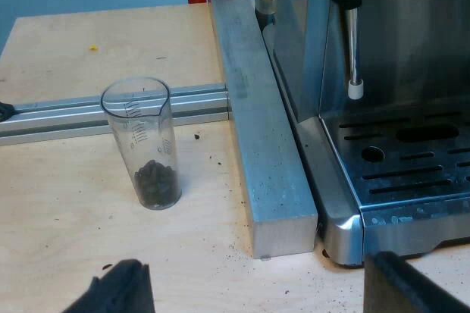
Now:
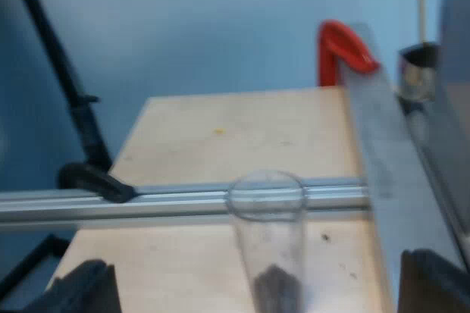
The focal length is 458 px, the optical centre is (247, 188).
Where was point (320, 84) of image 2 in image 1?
[190, 1]
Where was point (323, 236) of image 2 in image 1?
[195, 136]
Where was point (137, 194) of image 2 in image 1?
[17, 112]
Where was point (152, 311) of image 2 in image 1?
[46, 211]
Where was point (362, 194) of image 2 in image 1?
[224, 97]
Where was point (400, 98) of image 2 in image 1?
[256, 12]
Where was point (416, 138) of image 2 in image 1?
[268, 47]
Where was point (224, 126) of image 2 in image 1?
[97, 43]
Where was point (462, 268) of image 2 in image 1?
[296, 146]
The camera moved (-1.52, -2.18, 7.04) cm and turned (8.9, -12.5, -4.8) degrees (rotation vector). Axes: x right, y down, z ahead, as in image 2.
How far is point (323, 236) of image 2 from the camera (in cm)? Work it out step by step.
Match in image 1: (195, 136)
Lens distortion: small
With the camera's turn undone = (195, 136) rotated by (-8.9, 12.5, 4.8) degrees = (297, 208)
Disparity in y = 208 - 236 = -28 px
Pixels from centre = 208 - 188 = 20 px
Depth = (focal length * move down - pixels from centre * move ahead) / disparity = (458 * (-2.18) - 20 * 7.04) / (-28) = (-998.44 - 140.8) / (-28) = -1139.24 / (-28) = 40.7 cm
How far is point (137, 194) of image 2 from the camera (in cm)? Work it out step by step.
Match in image 1: (17, 112)
Lens distortion: small
With the camera's turn undone = (17, 112) rotated by (-8.9, 12.5, 4.8) degrees = (137, 174)
Disparity in y = 174 - 194 = -20 px
Pixels from centre = 174 - 188 = -14 px
Depth = (focal length * move down - pixels from centre * move ahead) / disparity = (458 * (-2.18) - (-14) * 7.04) / (-20) = (-998.44 - (-98.56)) / (-20) = -899.88 / (-20) = 45.0 cm
